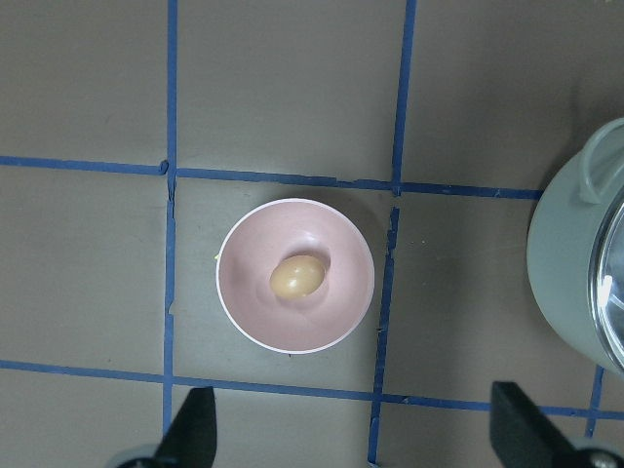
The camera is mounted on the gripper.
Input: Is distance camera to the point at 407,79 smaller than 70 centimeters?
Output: yes
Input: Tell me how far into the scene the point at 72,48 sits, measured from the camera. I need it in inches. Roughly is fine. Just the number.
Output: 18
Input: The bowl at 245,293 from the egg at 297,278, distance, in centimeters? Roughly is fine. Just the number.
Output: 6
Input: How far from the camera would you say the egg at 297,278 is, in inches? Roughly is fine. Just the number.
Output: 18
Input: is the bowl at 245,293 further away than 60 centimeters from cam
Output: no
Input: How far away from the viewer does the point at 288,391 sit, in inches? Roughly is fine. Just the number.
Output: 20
